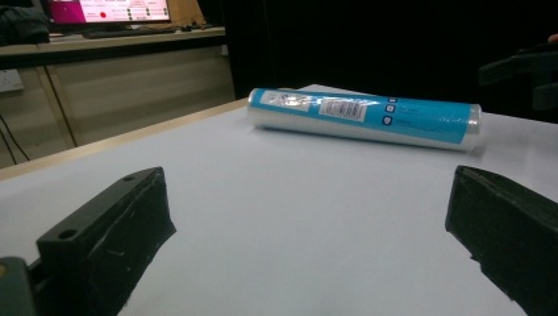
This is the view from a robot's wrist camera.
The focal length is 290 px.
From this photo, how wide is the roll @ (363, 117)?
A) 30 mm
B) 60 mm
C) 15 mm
B
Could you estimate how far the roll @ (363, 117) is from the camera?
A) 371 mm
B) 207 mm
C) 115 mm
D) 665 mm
A
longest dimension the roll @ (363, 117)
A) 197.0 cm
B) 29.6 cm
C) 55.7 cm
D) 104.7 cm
B
